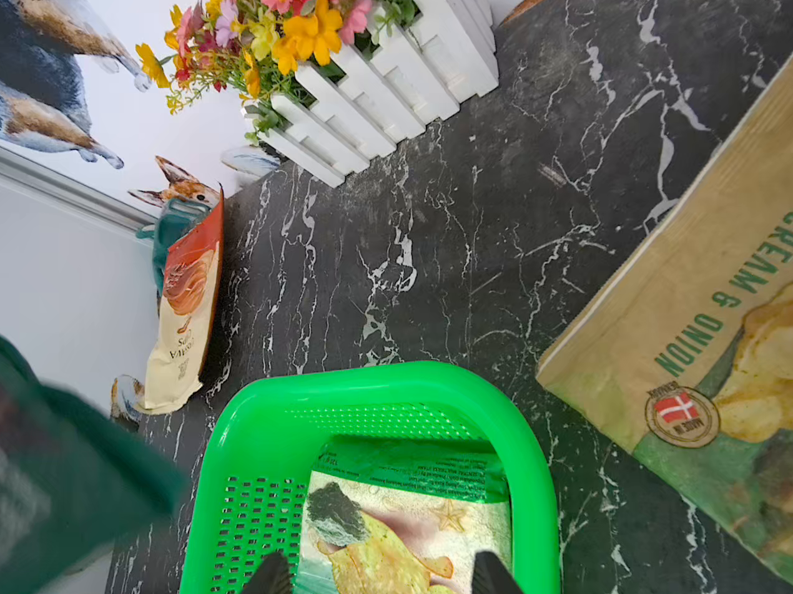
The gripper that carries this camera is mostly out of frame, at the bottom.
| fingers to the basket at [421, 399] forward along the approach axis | 123 mm |
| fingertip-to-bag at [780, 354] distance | 199 mm |
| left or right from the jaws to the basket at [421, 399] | right |
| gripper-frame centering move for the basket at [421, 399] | right: 20 mm; down: 41 mm |
